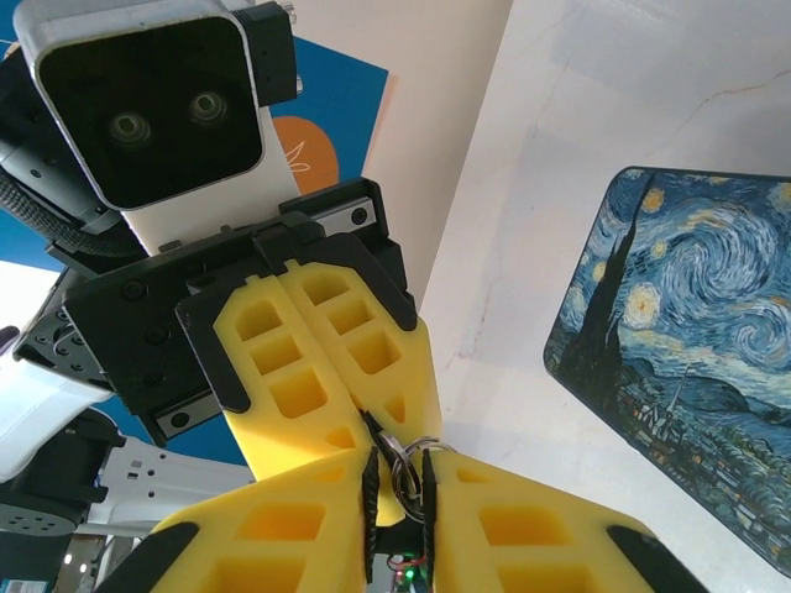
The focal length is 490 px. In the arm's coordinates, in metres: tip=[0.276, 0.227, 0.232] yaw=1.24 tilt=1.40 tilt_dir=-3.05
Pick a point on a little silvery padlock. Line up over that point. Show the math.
Little silvery padlock: pixel (402, 475)
Spot straight below the gripper: (399, 470)
Offset right in the image ≈ -0.001 m
Offset up in the image ≈ 0.000 m
Image right, in the arm's axes = (cos(yaw), sin(yaw)) = (cos(1.24), sin(1.24)) = (0.325, 0.946)
Image up, in the arm's axes = (-sin(yaw), cos(yaw)) = (-0.946, 0.325)
Move = offset right * image right + offset up * image up = -0.001 * (0.325, 0.946) + 0.000 * (-0.946, 0.325) = (0.000, -0.001) m
Goal = tip + move = (0.276, 0.227) + (0.000, -0.001) = (0.276, 0.226) m
Distance to move = sqrt(0.000^2 + (-0.001)^2) = 0.001 m
Lined up before the move (within 0.02 m)? 0.001 < 0.02, so yes
